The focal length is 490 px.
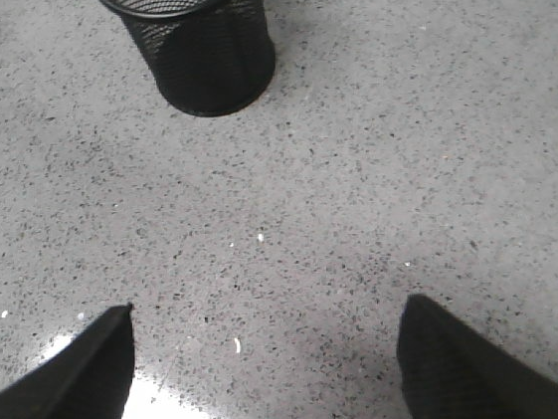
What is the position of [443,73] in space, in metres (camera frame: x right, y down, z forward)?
(0.103, -0.086, 0.310)

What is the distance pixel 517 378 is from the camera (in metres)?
0.08

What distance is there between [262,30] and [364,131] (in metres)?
0.09

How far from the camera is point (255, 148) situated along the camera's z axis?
30.4cm

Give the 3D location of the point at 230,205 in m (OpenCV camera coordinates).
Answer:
(-0.029, -0.002, 0.293)

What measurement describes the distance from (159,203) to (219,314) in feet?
0.26

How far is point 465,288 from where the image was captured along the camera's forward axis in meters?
0.26

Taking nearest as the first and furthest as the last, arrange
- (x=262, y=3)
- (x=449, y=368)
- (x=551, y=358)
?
(x=449, y=368)
(x=551, y=358)
(x=262, y=3)

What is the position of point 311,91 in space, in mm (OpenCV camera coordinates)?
(21, -77, 315)

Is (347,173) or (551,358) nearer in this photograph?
(551,358)

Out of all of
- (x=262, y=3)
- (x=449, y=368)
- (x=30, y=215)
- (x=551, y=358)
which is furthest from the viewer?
(x=30, y=215)

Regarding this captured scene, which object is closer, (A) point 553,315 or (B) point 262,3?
(A) point 553,315

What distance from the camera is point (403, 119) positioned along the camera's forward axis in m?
0.30

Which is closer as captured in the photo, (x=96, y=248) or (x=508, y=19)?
(x=96, y=248)

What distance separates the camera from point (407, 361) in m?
0.11

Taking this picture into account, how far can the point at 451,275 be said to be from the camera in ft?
0.88

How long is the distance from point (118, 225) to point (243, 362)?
0.365 ft

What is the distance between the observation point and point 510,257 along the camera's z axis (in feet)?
0.88

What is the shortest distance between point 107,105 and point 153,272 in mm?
122

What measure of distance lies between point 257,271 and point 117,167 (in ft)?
0.37

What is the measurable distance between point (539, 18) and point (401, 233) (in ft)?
0.57

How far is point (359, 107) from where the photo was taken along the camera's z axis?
0.31 m

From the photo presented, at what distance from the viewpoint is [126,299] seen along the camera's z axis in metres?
0.28
